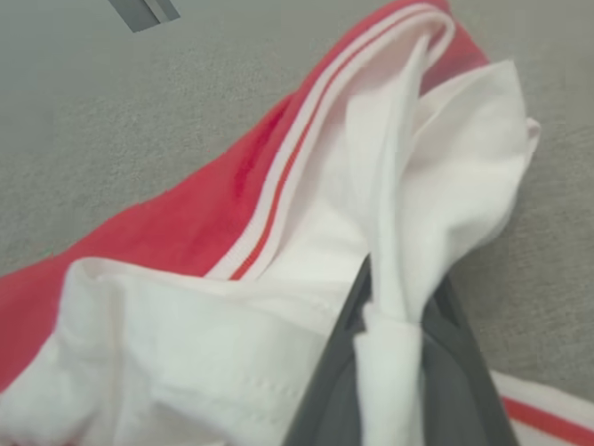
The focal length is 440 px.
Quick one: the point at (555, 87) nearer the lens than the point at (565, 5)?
yep
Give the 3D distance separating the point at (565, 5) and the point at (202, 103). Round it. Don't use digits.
eight inches
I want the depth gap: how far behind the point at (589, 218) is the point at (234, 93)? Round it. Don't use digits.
five inches
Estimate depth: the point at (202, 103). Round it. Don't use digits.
ten inches
